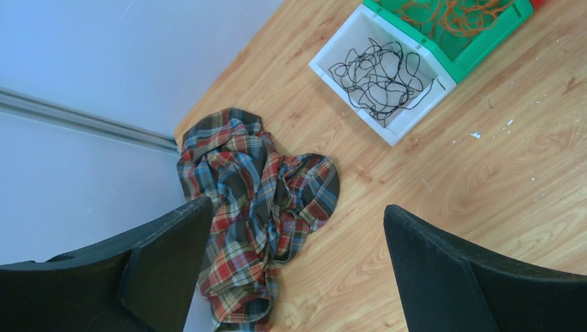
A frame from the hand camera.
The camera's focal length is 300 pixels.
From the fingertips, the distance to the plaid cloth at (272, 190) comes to 34.4 cm.
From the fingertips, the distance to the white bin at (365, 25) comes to 40.8 cm.
